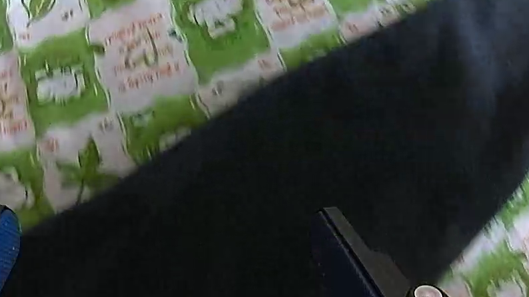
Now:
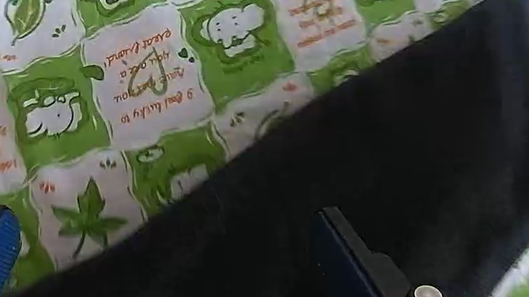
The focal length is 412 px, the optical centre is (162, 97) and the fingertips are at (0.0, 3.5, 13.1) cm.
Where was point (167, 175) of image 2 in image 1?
[156, 135]
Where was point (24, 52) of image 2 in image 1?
[37, 32]
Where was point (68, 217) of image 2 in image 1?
[70, 171]
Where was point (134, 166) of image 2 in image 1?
[128, 127]
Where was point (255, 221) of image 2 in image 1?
[230, 171]
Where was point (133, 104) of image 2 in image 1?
[129, 75]
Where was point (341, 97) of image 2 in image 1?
[312, 74]
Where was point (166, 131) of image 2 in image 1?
[157, 98]
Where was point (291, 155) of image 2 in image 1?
[266, 122]
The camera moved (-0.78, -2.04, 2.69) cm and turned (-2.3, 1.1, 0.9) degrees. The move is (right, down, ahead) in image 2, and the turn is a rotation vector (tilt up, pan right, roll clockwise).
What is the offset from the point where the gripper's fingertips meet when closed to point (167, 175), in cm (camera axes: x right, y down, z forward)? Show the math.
Match in image 1: (156, 135)
Lens distortion: small
With the camera's turn undone = (156, 135) rotated by (2.3, -1.1, -0.9) degrees = (149, 119)
Shift in y = 119 - 175 = -56 px
Pixels from centre = 119 - 97 = 22 px
Depth = (focal length × move down - pixels from centre × move ahead) / shift = (412 × (-2.04) - 22 × 2.69) / (-56) = (-840.48 - 59.18) / (-56) = -899.66 / (-56) = 16.1 cm
Right of the camera = (x - centre x) × depth / focal length = (167 - 162) × 16.1 / 412 = 0.2 cm
Down from the camera = (y - centre y) × depth / focal length = (175 - 97) × 16.1 / 412 = 3.0 cm
From the fingertips = (right, down, depth) - fingertips = (0.2, 3.0, 16.1) - (0.0, 3.5, 13.1) = (0.2, -0.5, 3.0) cm
Would the fingertips close on that exact spot? no
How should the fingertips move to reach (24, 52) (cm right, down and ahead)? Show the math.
Match in image 1: (37, 32)
Lens distortion: small
With the camera's turn undone = (37, 32) rotated by (2.3, -1.1, -0.9) degrees = (26, 17)
Shift in y = 17 - 52 = -35 px
Pixels from centre = 17 - 97 = -80 px
Depth = (focal length × move down - pixels from centre × move ahead) / shift = (412 × (-2.04) - (-80) × 2.69) / (-35) = (-840.48 - (-215.2)) / (-35) = -625.28 / (-35) = 17.9 cm
Right of the camera ≈ -6.2 cm
Down from the camera ≈ -2.1 cm
From the fingertips = (right, down, depth) - fingertips = (-6.2, -2.1, 17.9) - (0.0, 3.5, 13.1) = (-6.2, -5.6, 4.8) cm
Would the fingertips close on that exact spot? no
